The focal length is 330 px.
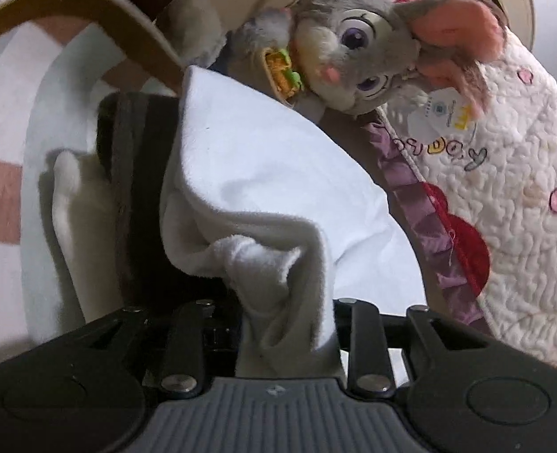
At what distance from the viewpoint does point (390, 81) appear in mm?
417

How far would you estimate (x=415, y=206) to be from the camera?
47.4 centimetres

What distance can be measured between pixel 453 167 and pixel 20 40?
0.56 metres

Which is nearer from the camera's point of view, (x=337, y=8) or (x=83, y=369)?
(x=83, y=369)

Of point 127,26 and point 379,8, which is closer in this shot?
point 127,26

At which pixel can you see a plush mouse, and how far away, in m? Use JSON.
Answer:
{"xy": [359, 50], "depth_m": 0.383}

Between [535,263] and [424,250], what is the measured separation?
17.6cm

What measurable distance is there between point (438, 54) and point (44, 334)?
0.50 m

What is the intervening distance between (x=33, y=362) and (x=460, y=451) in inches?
3.62

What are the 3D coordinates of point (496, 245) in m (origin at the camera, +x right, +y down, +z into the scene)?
(0.310, 0.030, 0.402)

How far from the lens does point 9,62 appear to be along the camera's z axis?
0.597 feet

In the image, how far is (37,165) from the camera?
8.29 inches

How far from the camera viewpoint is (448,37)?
326 millimetres

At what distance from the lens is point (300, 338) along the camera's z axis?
9.5 cm

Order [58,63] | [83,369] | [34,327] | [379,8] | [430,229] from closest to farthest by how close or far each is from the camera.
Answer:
[83,369] < [34,327] < [58,63] < [379,8] < [430,229]

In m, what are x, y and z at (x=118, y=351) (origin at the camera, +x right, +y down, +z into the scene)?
(-0.039, 0.031, 0.071)

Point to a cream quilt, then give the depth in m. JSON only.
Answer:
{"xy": [536, 184], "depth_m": 0.387}

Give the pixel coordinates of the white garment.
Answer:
(266, 166)

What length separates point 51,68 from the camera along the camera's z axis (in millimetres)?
221

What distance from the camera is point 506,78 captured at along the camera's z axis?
0.45m
